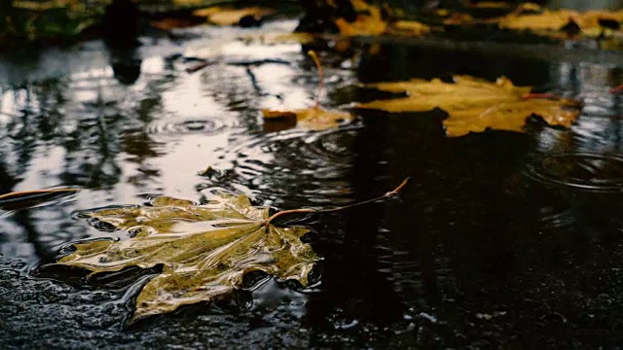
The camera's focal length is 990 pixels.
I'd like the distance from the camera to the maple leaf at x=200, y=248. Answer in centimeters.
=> Roughly 45.8cm from the viewpoint.
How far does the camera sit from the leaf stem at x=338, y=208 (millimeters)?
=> I'd estimate 517mm.
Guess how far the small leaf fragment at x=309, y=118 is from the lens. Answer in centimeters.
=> Maybe 68.9cm.
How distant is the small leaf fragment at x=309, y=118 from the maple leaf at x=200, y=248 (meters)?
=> Just about 0.247m.
